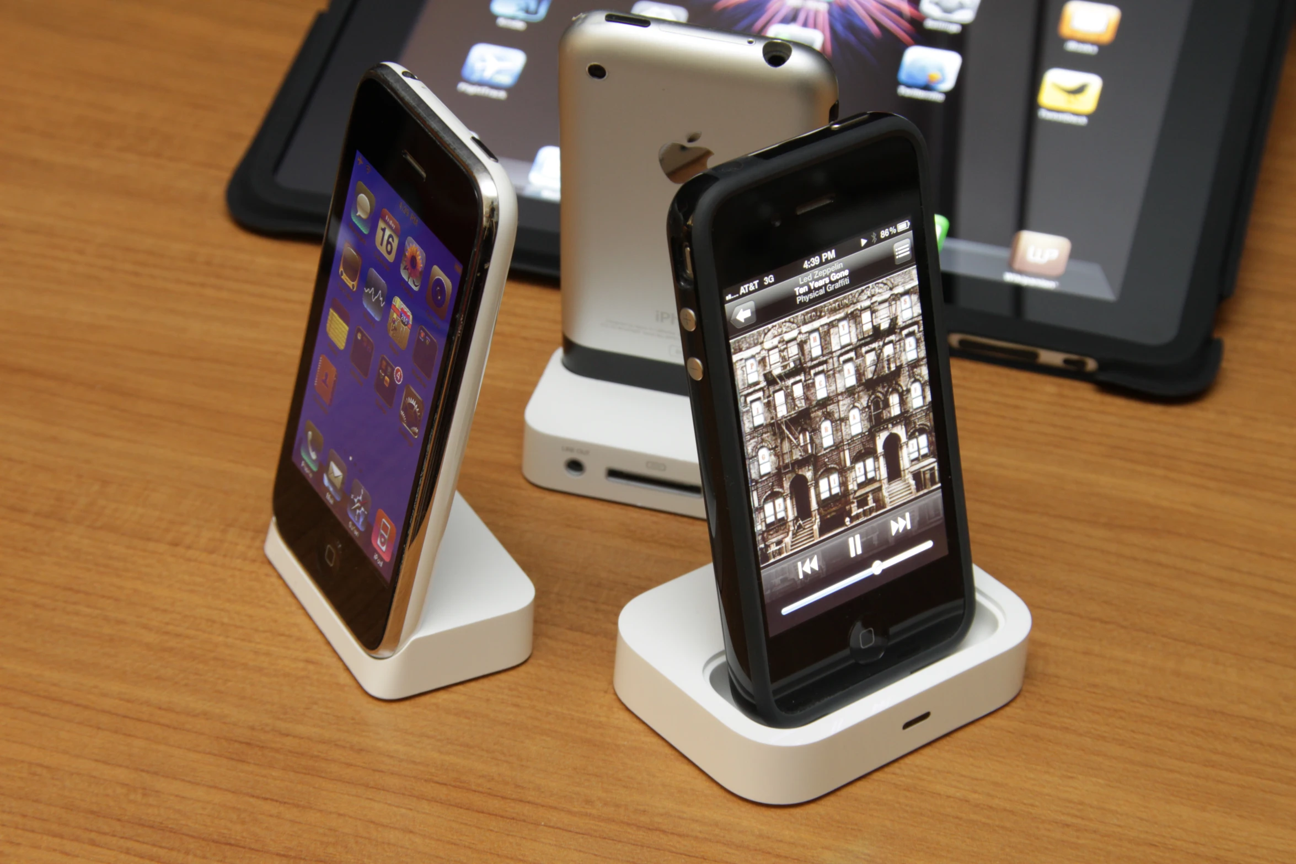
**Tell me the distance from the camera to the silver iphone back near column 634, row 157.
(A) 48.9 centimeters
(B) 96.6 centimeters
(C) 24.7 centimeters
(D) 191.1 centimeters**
A

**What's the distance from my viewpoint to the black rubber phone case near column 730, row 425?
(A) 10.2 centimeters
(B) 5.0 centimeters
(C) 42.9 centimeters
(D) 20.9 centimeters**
C

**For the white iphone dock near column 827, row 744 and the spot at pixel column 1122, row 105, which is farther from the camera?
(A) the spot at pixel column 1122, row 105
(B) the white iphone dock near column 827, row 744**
A

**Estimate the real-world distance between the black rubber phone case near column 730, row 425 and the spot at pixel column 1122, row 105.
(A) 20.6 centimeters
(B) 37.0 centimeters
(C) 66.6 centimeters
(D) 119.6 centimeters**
A

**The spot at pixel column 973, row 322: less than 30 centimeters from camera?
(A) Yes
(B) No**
B

